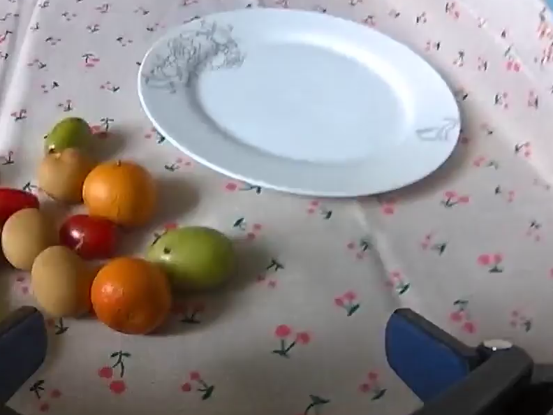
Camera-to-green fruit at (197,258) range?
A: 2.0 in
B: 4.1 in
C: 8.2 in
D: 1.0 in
C: 8.2 in
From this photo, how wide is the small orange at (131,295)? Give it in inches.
1.2 in
